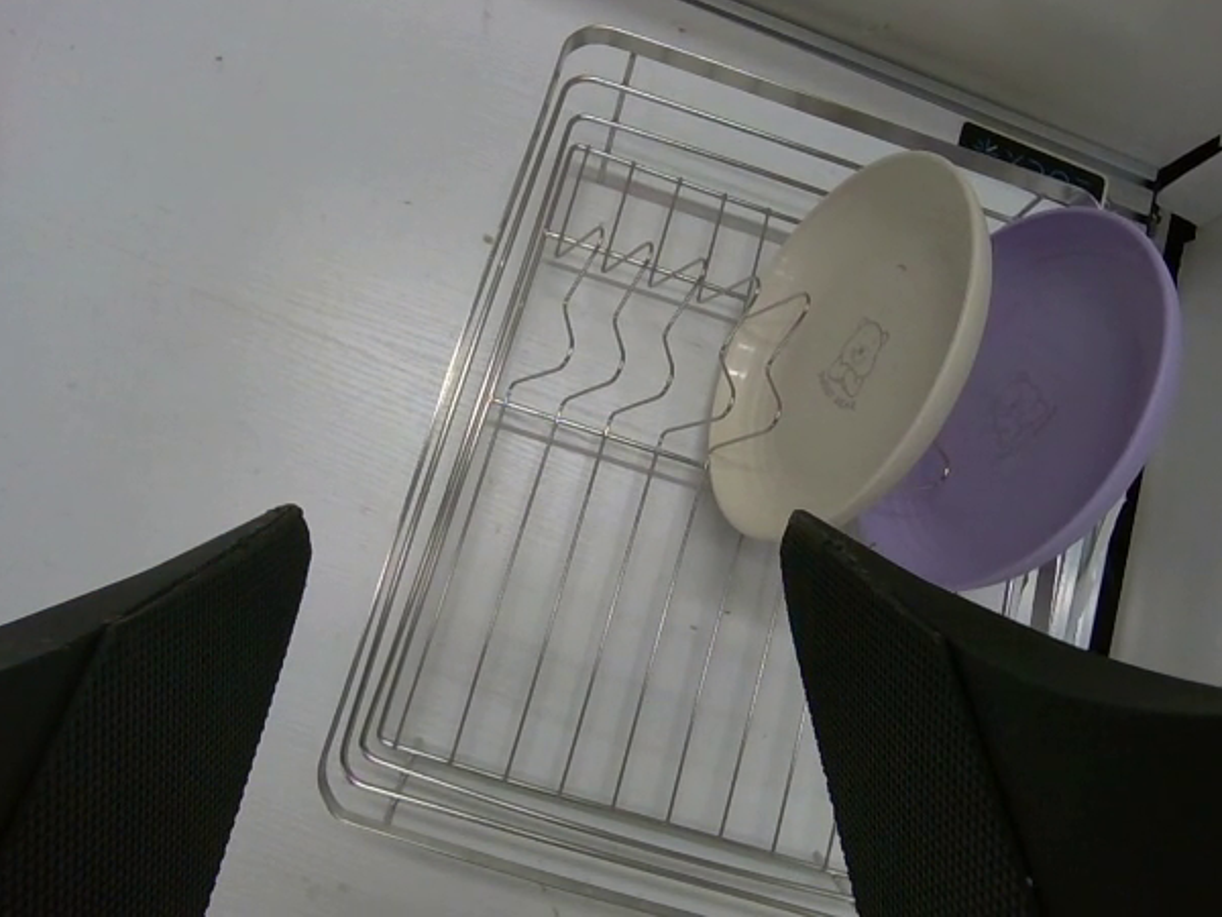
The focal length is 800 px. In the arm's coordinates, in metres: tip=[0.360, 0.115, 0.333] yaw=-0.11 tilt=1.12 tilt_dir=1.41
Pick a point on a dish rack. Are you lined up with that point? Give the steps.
Dish rack: at (536, 754)
Going straight down, the gripper lands at: (510, 593)
Gap right in the image ≈ 0.017 m
Gap up in the image ≈ -0.089 m
Image right, in the arm's axes = (cos(yaw), sin(yaw)) = (cos(-0.11), sin(-0.11)) = (0.994, -0.110)
Image up, in the arm's axes = (-sin(yaw), cos(yaw)) = (0.110, 0.994)
Move = gap right * image right + gap up * image up = 0.017 * (0.994, -0.110) + (-0.089) * (0.110, 0.994) = (0.007, -0.090) m
New position = tip + move = (0.360, 0.115) + (0.007, -0.090) = (0.367, 0.025) m
Distance to move = sqrt(0.007^2 + (-0.090)^2) = 0.090 m
Lined up (within 0.02 m)? 0.090 >= 0.02, so no
